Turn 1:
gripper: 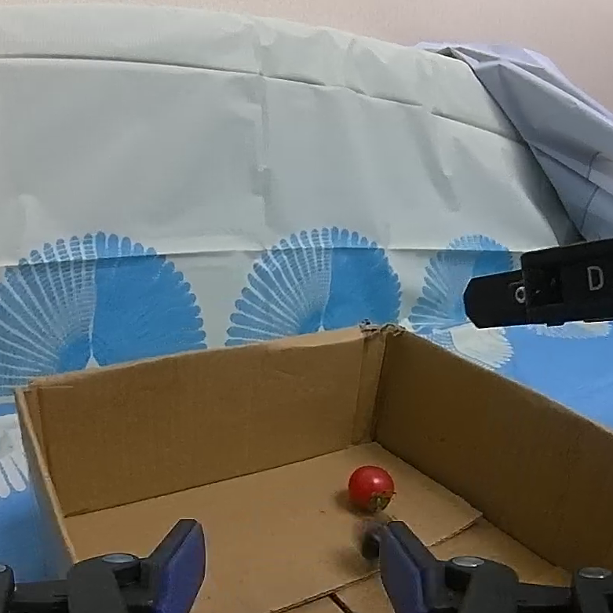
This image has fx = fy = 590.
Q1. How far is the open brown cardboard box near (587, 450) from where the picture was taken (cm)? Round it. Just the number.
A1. 32

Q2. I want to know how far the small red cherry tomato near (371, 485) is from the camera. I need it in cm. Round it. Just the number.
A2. 40

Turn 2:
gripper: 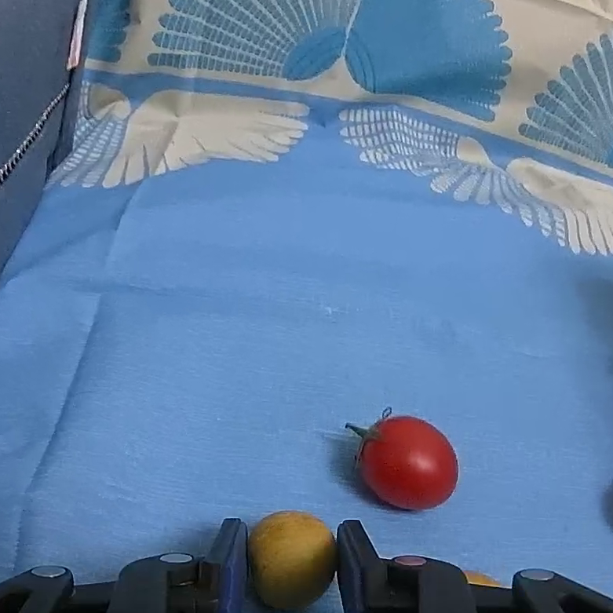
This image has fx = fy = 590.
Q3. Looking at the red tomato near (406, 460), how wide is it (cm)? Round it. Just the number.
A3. 3

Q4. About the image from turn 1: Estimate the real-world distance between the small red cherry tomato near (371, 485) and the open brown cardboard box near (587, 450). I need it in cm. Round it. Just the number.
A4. 15

